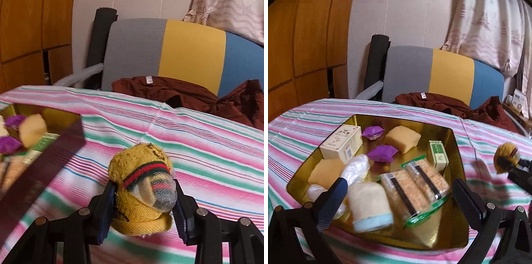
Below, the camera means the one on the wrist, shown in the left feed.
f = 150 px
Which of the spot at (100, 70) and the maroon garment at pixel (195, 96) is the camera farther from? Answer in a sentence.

Comparing the maroon garment at pixel (195, 96) and the spot at (100, 70), the more distant object is the spot at (100, 70).

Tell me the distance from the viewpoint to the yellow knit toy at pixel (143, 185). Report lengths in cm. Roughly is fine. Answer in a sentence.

Relative to the camera, the yellow knit toy at pixel (143, 185) sits at a depth of 8 cm.

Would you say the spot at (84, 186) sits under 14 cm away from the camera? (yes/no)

no

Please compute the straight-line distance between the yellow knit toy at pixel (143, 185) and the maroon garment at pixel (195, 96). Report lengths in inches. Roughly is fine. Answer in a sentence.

The yellow knit toy at pixel (143, 185) and the maroon garment at pixel (195, 96) sit about 32 in from each other.

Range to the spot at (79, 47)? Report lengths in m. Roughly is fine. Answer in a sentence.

The spot at (79, 47) appears at a camera distance of 1.21 m.

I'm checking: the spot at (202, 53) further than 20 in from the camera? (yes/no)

yes

